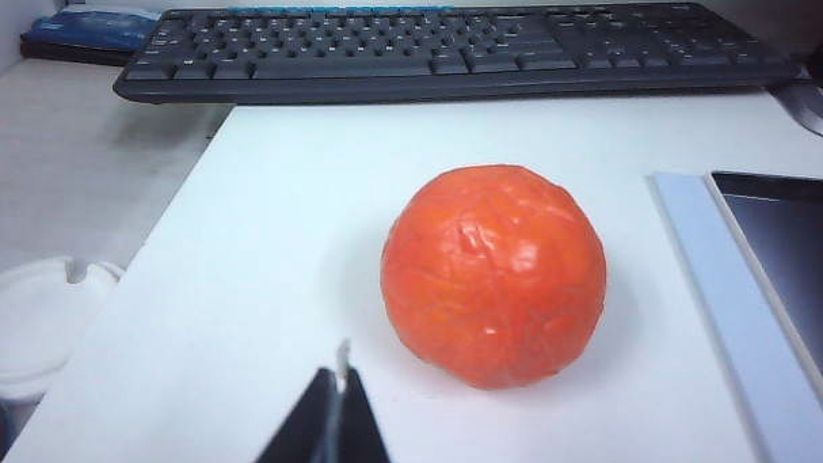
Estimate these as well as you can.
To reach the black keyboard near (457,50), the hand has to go right.
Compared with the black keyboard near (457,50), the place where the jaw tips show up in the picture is lower.
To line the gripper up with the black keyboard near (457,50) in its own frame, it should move 4.4 centimetres right and 6.5 centimetres down.
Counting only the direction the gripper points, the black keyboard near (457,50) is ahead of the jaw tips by 32.4 centimetres.
